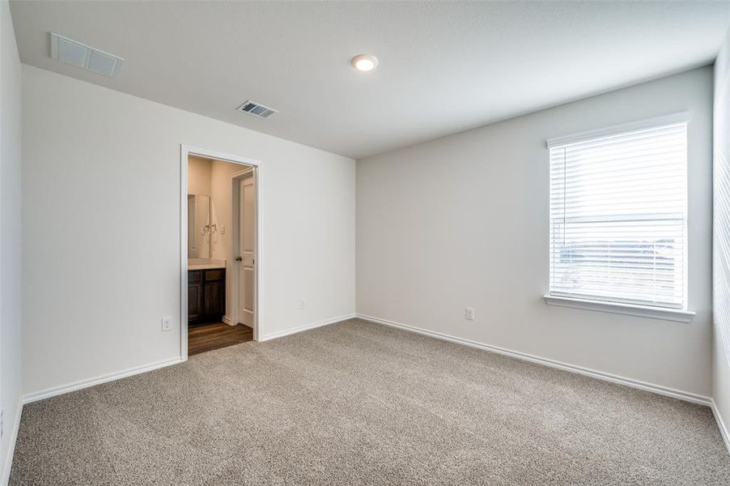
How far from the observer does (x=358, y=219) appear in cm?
505

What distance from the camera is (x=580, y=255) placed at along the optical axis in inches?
117

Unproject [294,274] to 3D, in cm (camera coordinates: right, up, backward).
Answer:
(-94, -42, -426)

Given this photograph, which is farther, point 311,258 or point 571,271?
point 311,258

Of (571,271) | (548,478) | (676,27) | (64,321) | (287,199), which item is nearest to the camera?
(548,478)

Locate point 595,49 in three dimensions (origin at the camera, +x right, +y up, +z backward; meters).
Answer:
(1.55, 1.30, -2.16)

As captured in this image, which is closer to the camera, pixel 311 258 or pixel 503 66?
pixel 503 66

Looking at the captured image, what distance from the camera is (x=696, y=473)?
1.71 meters

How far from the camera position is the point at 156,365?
302cm

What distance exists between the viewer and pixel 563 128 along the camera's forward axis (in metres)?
3.03

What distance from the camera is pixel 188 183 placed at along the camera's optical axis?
5.19m

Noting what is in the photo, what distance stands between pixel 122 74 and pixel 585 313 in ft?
14.3

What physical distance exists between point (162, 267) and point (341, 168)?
278cm

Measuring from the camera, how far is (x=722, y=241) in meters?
2.10

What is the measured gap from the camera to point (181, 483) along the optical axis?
1603 mm

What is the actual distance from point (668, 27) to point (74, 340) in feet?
15.4

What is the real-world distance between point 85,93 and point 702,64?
15.6 feet

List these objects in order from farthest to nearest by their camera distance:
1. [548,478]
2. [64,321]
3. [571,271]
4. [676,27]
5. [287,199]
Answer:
[287,199] > [571,271] > [64,321] > [676,27] > [548,478]

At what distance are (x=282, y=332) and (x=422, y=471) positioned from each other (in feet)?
9.02

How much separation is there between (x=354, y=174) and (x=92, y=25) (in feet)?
11.4

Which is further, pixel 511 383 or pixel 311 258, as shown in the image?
pixel 311 258

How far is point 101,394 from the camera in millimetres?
2496

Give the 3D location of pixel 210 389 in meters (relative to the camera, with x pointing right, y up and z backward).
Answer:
(-1.26, -1.19, -2.62)
